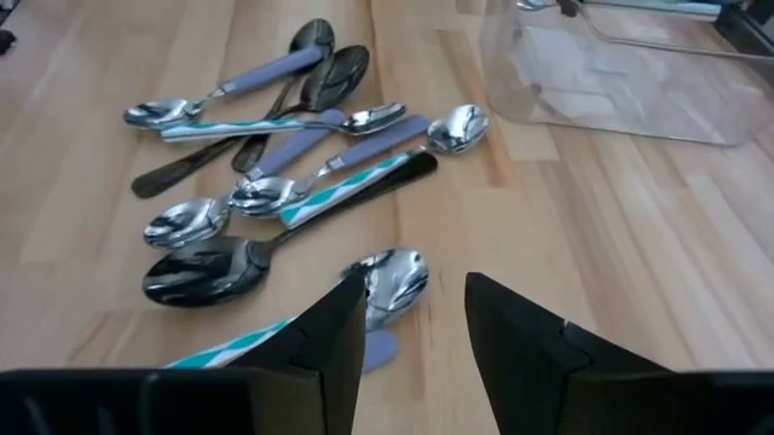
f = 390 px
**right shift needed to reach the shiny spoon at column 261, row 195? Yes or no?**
No.

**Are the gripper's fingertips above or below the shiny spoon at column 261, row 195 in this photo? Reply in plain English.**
The gripper's fingertips appear below the shiny spoon at column 261, row 195 in the photo.

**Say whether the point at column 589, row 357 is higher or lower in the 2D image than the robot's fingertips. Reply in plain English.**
The point at column 589, row 357 is lower in the 2D image.

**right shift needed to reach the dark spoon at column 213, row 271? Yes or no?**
No.

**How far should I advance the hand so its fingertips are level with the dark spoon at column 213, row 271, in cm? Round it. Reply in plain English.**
The gripper's remaining advance to be level with the dark spoon at column 213, row 271 is 10 centimetres.

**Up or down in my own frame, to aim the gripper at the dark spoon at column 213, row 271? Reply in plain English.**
In the gripper frame, the vertical direction toward the dark spoon at column 213, row 271 is down.

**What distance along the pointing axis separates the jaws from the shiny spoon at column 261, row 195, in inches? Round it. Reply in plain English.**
The forward offset of the shiny spoon at column 261, row 195 from the gripper's fingertips along the approach axis is 6 inches.

